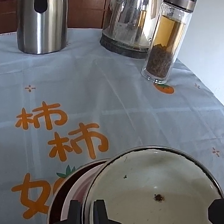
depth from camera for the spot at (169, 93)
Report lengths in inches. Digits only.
16.6
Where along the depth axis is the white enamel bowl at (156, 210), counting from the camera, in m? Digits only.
0.136
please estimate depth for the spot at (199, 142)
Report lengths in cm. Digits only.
32.8
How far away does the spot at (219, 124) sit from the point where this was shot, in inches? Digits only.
15.4
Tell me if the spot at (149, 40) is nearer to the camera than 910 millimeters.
yes
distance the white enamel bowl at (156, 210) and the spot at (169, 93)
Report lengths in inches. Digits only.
12.7
